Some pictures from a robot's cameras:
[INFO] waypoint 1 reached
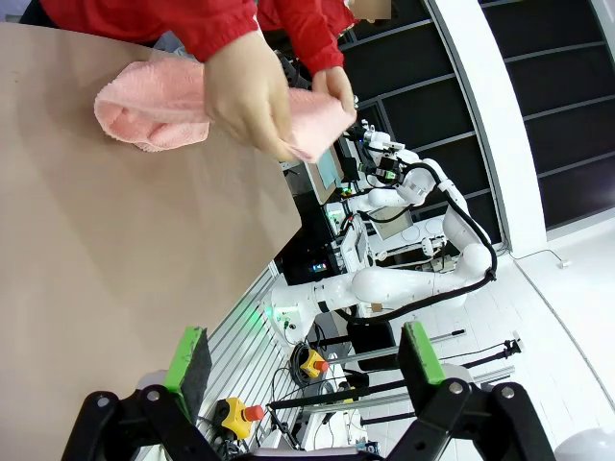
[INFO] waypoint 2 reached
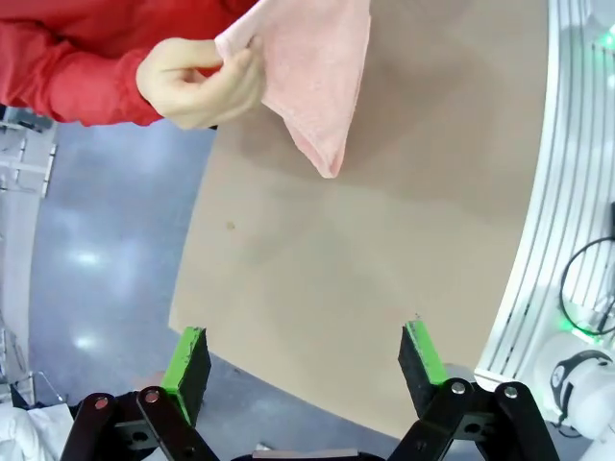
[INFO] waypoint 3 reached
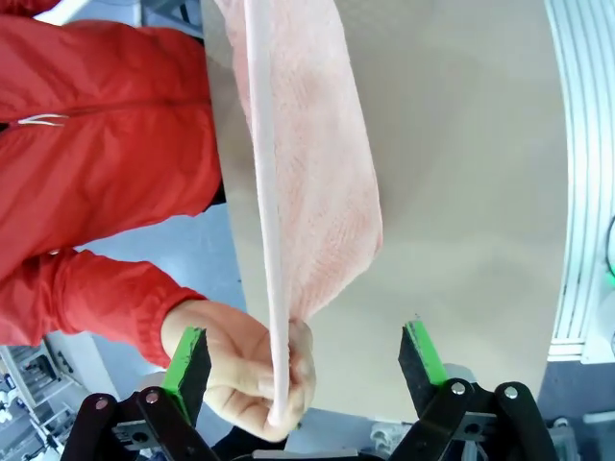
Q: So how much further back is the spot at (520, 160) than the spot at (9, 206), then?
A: 112 millimeters
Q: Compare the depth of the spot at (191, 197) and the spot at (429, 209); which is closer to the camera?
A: the spot at (429, 209)
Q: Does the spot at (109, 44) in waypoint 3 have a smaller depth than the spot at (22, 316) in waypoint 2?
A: yes
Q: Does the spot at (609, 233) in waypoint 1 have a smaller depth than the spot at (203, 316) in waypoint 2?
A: no
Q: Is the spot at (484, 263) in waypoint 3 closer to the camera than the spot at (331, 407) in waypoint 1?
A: yes
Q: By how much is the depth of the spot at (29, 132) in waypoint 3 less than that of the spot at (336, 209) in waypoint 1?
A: 1887 millimeters
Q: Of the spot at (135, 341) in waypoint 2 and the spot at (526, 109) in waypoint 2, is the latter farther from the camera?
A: no
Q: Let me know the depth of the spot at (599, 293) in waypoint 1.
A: 2320 millimeters
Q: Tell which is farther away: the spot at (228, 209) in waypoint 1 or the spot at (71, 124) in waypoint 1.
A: the spot at (228, 209) in waypoint 1
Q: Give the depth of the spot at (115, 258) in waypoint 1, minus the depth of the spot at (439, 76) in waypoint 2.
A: -81 millimeters
